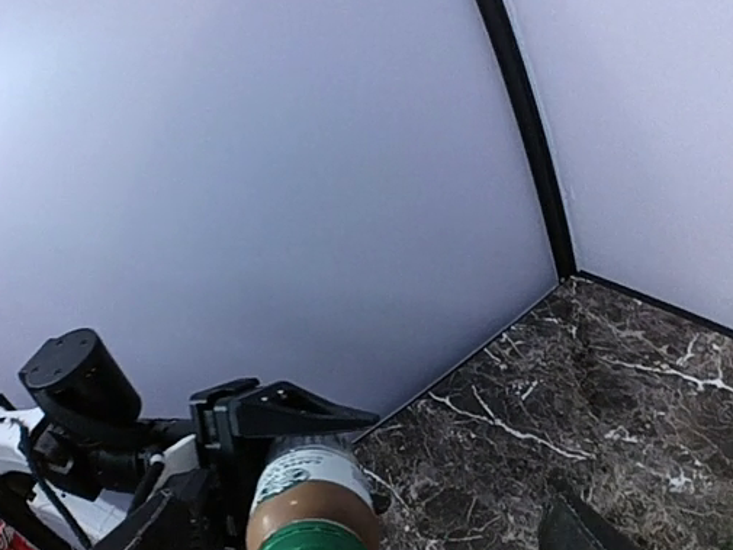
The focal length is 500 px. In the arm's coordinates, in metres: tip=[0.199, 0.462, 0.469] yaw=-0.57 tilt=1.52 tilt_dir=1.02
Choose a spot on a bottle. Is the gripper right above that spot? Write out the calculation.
Bottle: at (312, 527)
Going straight down, the gripper lands: below the image
Offset right in the image ≈ -0.036 m
Offset up in the image ≈ 0.029 m
Image right, in the arm's axes = (cos(yaw), sin(yaw)) = (cos(-0.57), sin(-0.57)) = (0.842, -0.540)
Image up, in the arm's axes = (-sin(yaw), cos(yaw)) = (0.540, 0.842)
Move = offset right × image right + offset up × image up = -0.036 × (0.842, -0.540) + 0.029 × (0.540, 0.842) = (-0.015, 0.044) m
Target = tip + move = (0.199, 0.462) + (-0.015, 0.044) = (0.184, 0.506) m
Distance to move = √((-0.015)² + 0.044²) = 0.046 m
Lined up (within 0.02 m)? 0.046 ≥ 0.02, so no
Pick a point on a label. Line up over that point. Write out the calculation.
Label: at (312, 462)
Going straight down, the gripper lands: below the image
Offset right in the image ≈ -0.051 m
Offset up in the image ≈ 0.079 m
Image right, in the arm's axes = (cos(yaw), sin(yaw)) = (cos(-0.57), sin(-0.57)) = (0.842, -0.540)
Image up, in the arm's axes = (-sin(yaw), cos(yaw)) = (0.540, 0.842)
Move = offset right × image right + offset up × image up = -0.051 × (0.842, -0.540) + 0.079 × (0.540, 0.842) = (0.000, 0.094) m
Target = tip + move = (0.199, 0.462) + (0.000, 0.094) = (0.199, 0.556) m
Distance to move = √(0.000² + 0.094²) = 0.094 m
Lined up before the move (within 0.02 m)? 0.094 ≥ 0.02, so no
